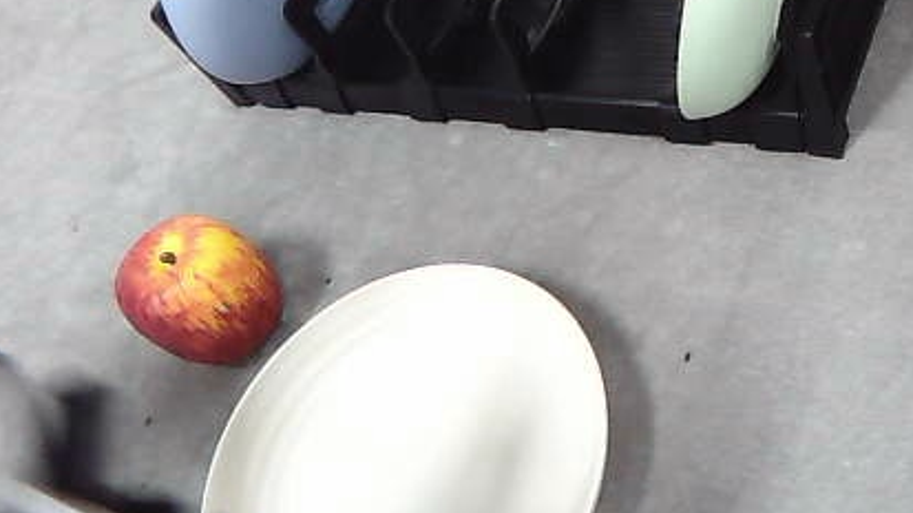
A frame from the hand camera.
[INFO] the apple depth value: 49 centimeters
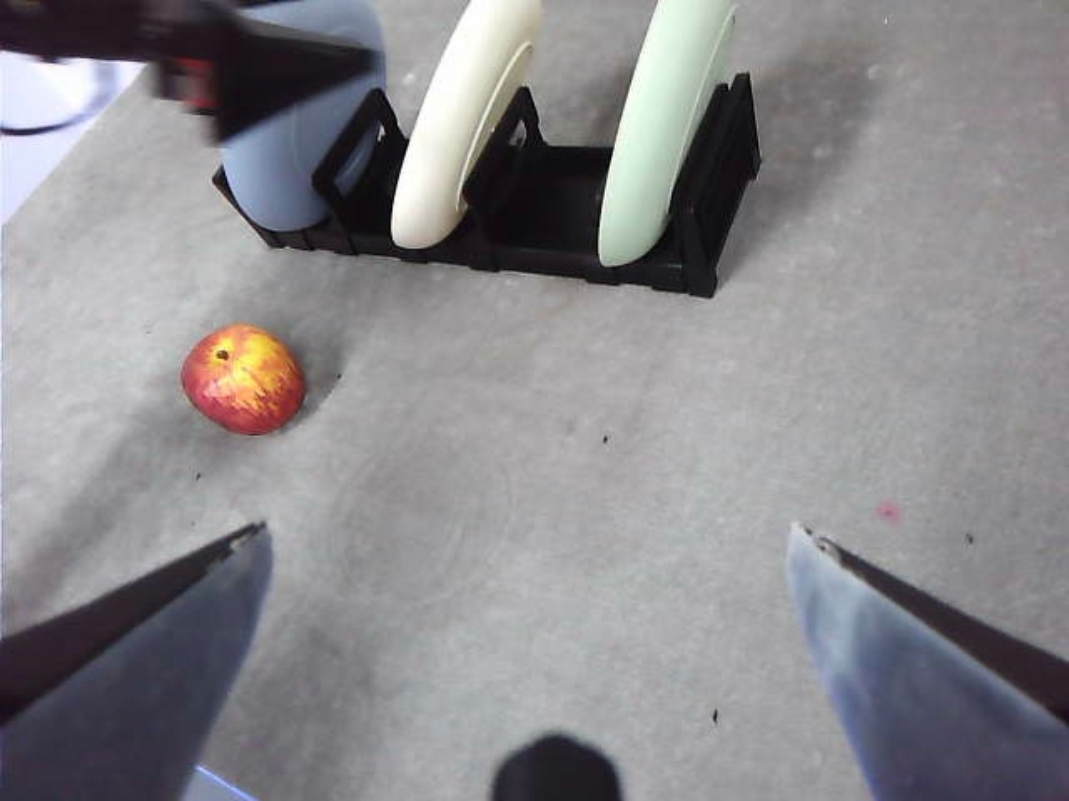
[INFO] the apple depth value: 49 centimeters
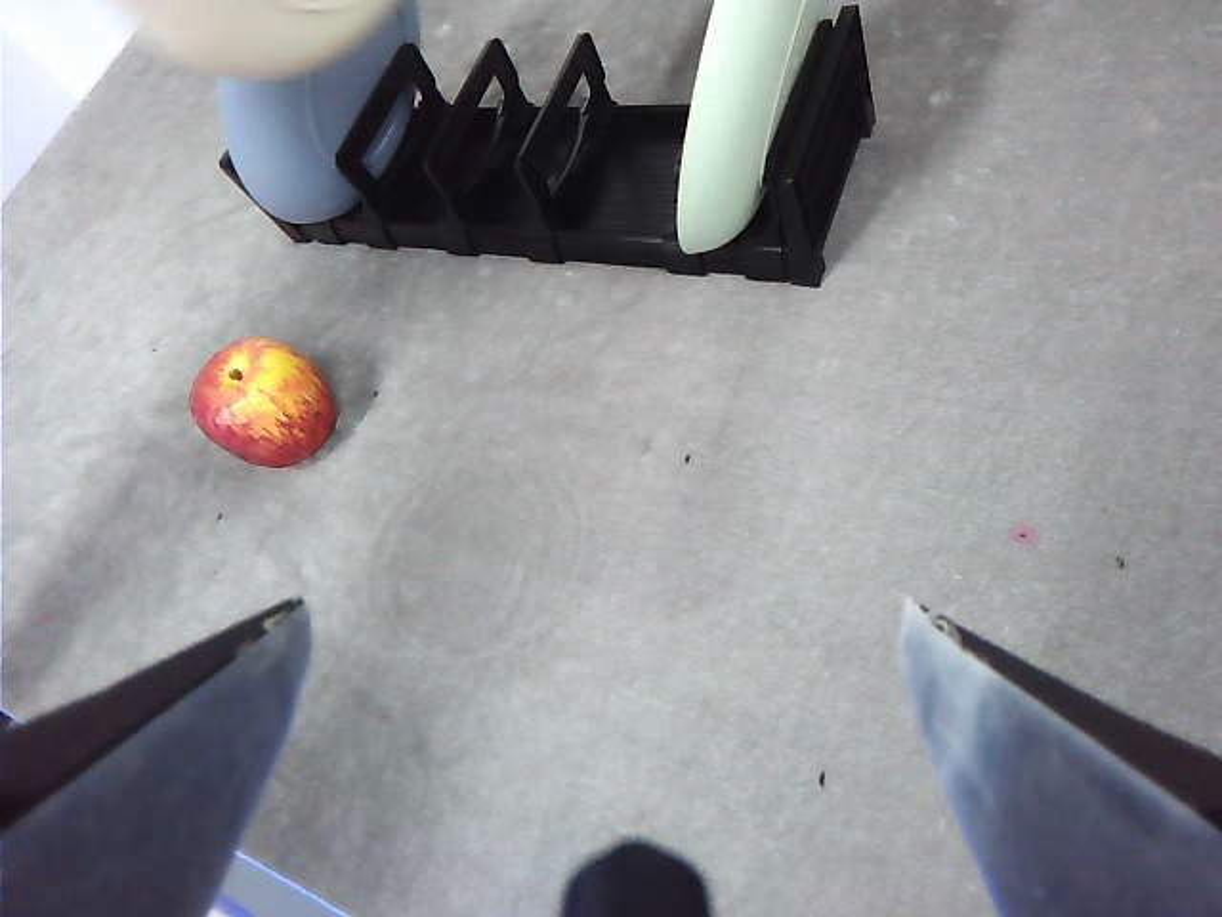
[INFO] the black plate rack depth value: 52 centimeters
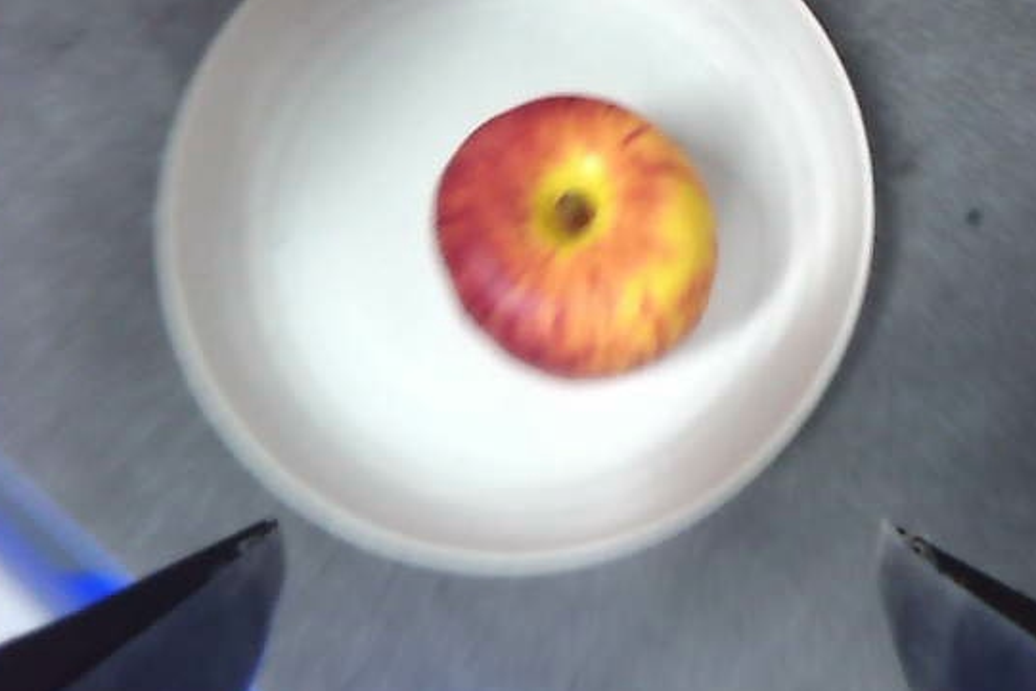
[INFO] the plate depth value: 27 centimeters
